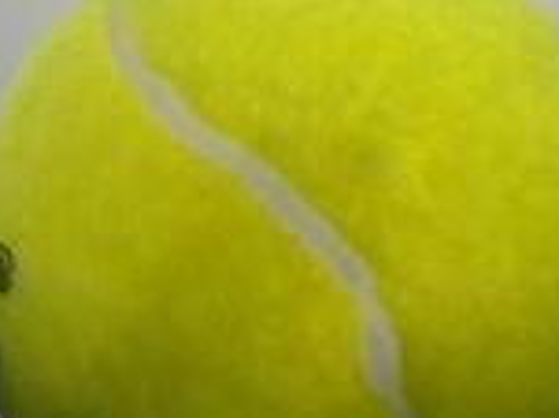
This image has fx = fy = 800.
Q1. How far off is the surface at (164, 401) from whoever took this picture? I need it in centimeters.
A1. 6.6 cm or so.

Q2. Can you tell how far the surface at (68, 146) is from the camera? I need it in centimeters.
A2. Depth: 7.5 cm.

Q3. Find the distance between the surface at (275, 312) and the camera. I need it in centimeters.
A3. About 6.5 cm.

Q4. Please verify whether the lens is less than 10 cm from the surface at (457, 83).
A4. Yes

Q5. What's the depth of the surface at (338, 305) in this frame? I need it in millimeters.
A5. Looks like 65 mm.

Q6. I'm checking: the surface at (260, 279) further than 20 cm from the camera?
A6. No

